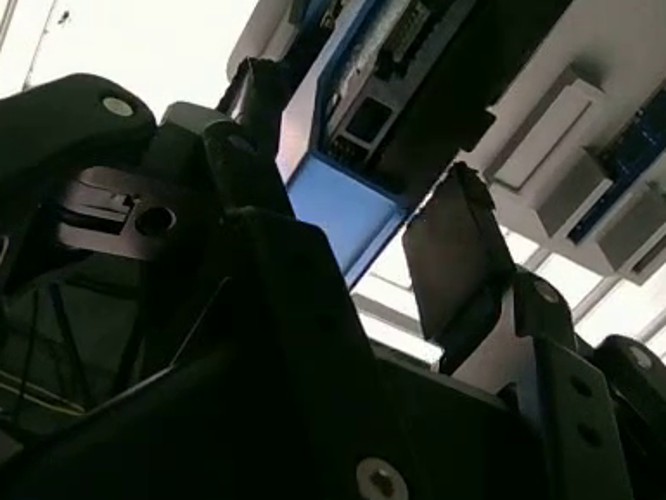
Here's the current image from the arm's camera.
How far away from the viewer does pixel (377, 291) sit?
34.7 cm
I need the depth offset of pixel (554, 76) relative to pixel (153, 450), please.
20.3 cm
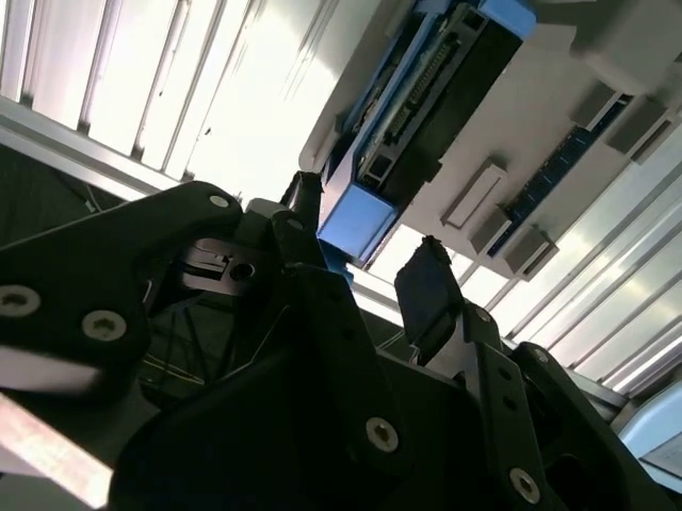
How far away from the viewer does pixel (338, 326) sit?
8.0 cm
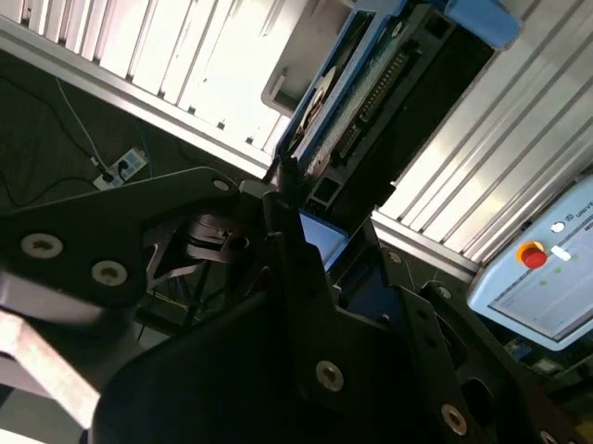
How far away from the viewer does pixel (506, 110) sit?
44.8 cm
